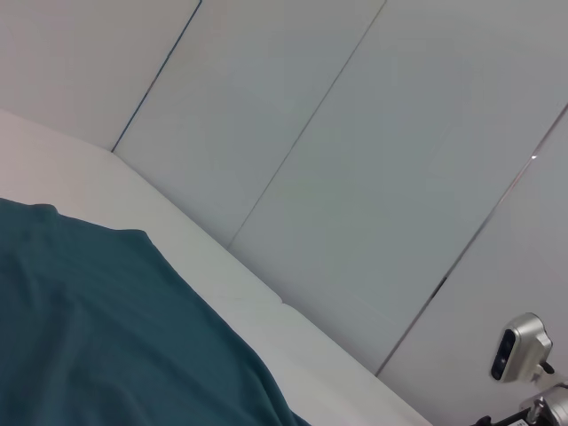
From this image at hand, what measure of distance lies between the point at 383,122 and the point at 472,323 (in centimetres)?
37.4

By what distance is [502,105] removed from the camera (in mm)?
882

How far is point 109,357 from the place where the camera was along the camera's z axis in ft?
1.527

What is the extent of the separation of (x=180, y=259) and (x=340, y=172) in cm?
34.2

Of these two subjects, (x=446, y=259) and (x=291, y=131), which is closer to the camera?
(x=446, y=259)

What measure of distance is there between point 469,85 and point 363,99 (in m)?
0.182

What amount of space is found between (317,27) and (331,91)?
0.136 metres

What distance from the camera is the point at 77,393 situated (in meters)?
0.400

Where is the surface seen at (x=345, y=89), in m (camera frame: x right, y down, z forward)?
(0.125, -0.238, 1.008)

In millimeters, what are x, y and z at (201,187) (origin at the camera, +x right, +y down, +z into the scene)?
(-161, -60, 1122)

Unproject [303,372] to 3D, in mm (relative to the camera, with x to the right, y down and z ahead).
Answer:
(34, 205, 712)

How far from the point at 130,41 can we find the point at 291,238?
0.521 metres

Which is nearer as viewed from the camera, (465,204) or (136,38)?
(465,204)

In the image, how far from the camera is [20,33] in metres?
0.951

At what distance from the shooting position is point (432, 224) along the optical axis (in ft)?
2.967

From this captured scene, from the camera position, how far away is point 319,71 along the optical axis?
1036mm

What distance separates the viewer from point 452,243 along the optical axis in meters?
0.886

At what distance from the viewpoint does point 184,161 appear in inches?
45.21

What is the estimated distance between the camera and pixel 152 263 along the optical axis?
72.6cm

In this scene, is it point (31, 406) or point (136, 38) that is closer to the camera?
point (31, 406)

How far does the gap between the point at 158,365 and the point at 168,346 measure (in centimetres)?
4.0

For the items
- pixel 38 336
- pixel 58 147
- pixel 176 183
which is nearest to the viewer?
pixel 38 336

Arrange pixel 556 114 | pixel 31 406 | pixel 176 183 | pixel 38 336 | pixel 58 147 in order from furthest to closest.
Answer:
pixel 176 183
pixel 58 147
pixel 556 114
pixel 38 336
pixel 31 406
